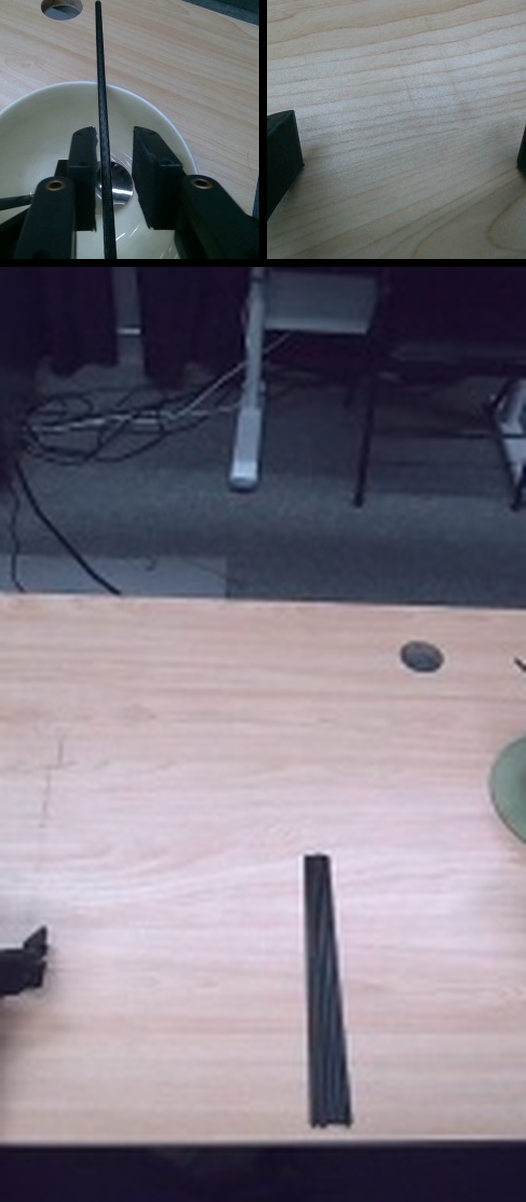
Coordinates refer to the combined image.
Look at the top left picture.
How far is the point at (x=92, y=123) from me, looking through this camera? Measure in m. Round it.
Estimated at 0.16 m.
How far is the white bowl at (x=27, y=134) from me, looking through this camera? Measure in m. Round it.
Estimated at 0.14 m.
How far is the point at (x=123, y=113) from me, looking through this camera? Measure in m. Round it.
Estimated at 0.15 m.
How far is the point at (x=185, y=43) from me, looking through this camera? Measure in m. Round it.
Estimated at 0.28 m.
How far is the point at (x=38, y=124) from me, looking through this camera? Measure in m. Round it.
Estimated at 0.15 m.
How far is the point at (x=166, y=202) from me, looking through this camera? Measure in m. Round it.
Estimated at 0.08 m.
